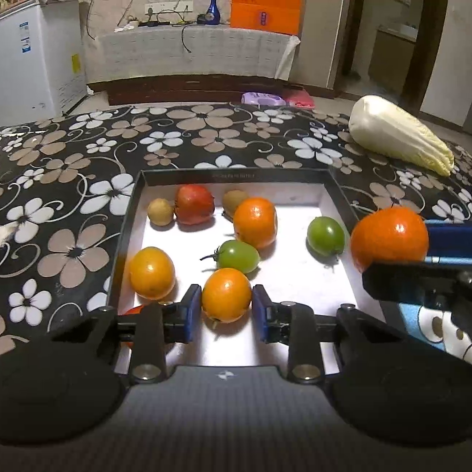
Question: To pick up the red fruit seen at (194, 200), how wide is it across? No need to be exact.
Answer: About 0.03m.

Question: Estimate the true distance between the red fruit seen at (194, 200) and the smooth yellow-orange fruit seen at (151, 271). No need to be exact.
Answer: About 0.07m.

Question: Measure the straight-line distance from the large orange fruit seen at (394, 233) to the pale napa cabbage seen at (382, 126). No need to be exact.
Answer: About 0.30m.

